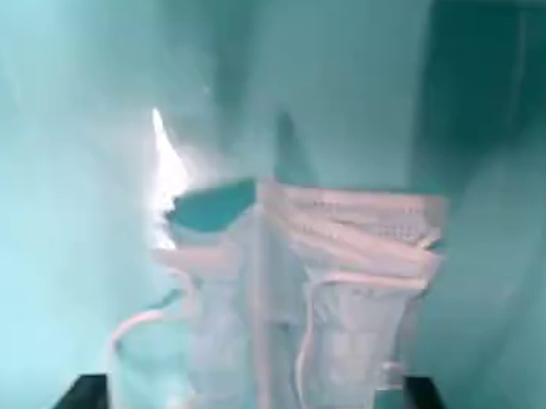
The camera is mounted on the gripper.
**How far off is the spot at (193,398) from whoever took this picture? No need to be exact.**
28 centimetres

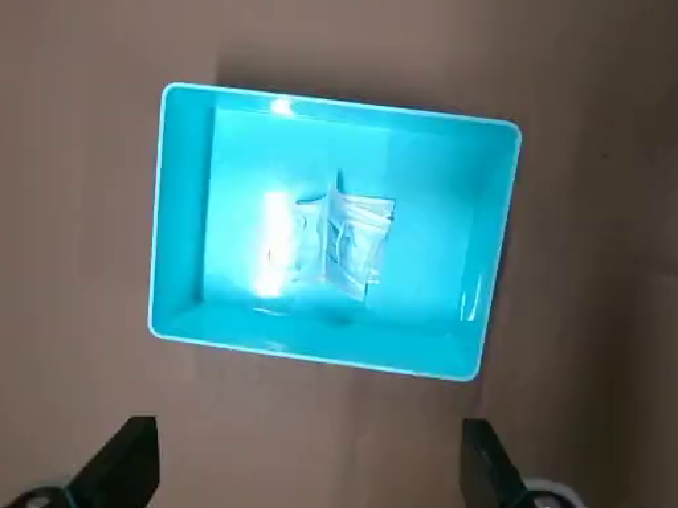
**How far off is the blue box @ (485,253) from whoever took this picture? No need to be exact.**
50 centimetres

